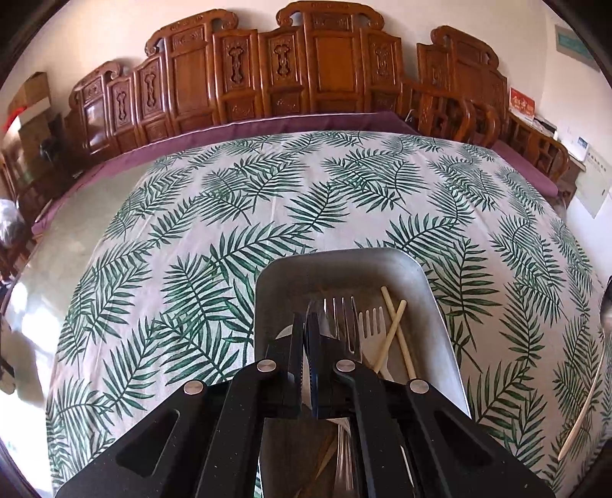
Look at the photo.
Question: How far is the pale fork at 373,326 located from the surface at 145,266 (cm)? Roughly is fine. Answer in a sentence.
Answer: The surface at 145,266 lies at a distance from the pale fork at 373,326 of about 26 cm.

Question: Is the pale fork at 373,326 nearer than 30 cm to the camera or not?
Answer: Yep

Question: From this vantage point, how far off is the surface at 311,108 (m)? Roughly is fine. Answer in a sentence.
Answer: The distance from the camera to the surface at 311,108 is 0.93 m.

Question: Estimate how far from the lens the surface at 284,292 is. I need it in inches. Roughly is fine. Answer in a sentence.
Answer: From where the picture was taken, the surface at 284,292 is about 7 in away.

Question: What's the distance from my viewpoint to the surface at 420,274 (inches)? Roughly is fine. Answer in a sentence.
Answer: Along the camera's viewing axis, the surface at 420,274 is 6 in out.

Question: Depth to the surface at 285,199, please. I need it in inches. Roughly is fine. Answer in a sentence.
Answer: The depth of the surface at 285,199 is 12 in.

